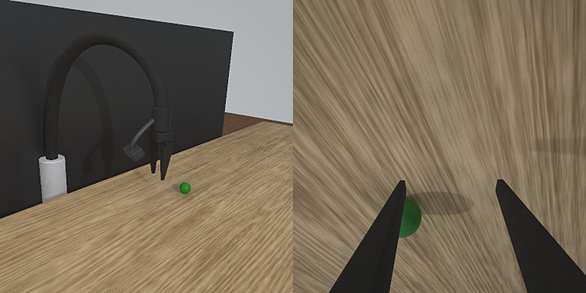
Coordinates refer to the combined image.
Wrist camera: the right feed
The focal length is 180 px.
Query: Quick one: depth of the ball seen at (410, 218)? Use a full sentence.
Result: The z-distance from the camera to the ball seen at (410, 218) is 15.5 cm.
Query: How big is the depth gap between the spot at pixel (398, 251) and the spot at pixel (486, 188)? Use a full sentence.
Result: Compared with the spot at pixel (486, 188), the spot at pixel (398, 251) is farther from the lens by 5.6 cm.
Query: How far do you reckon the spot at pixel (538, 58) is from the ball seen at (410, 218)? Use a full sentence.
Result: The spot at pixel (538, 58) and the ball seen at (410, 218) sit about 15.2 cm from each other.
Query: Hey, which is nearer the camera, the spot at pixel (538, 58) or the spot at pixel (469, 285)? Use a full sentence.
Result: Looking at the spot at pixel (538, 58) and the spot at pixel (469, 285), what sits nearer the lens is the spot at pixel (538, 58).
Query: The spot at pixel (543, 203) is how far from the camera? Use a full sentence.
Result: The distance between the lens and the spot at pixel (543, 203) is 18.6 cm.
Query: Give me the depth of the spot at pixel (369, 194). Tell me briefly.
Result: The spot at pixel (369, 194) sits 17.8 cm from the camera.
